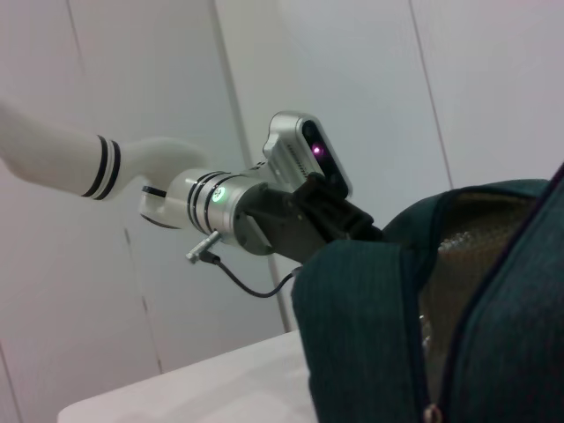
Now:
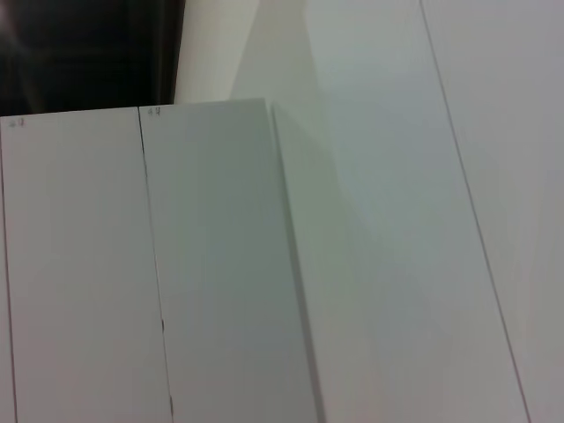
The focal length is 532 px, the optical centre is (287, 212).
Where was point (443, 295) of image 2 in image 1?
[381, 84]
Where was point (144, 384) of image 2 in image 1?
[98, 210]
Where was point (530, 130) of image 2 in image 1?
out of view
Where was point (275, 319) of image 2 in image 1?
[218, 145]
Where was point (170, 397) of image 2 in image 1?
[125, 219]
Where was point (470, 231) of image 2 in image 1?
[407, 17]
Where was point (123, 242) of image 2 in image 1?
[56, 74]
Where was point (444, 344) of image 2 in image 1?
[381, 127]
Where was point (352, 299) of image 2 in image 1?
[295, 110]
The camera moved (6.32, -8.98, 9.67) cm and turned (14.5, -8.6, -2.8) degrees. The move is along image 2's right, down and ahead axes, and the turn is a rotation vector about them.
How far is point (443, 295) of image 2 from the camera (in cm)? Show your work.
Same point in image 1: (381, 84)
Lens distortion: small
With the camera's turn undone = (381, 84) rotated by (-14.5, 8.6, 2.8) degrees = (466, 226)
Shift in y = 226 - 295 = -69 px
Pixels from centre = 226 - 212 = 14 px
Depth = (focal length * move down - pixels from centre * move ahead) / shift = (532 * (-8.98) - 14 * 9.67) / (-69) = (-4777.36 - 135.38) / (-69) = -4912.74 / (-69) = 71.2 cm
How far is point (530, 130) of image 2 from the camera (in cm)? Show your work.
Same point in image 1: out of view, so can't triangulate
Estimated depth ≈ 54.2 cm
